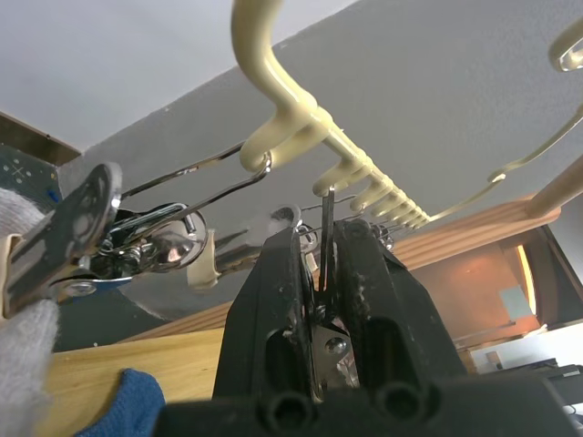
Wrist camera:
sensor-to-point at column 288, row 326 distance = 2.5 inches
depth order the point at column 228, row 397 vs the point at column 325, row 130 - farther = the point at column 325, row 130
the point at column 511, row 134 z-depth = 26.4 inches
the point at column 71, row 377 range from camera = 9.9 inches
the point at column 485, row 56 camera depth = 28.1 inches
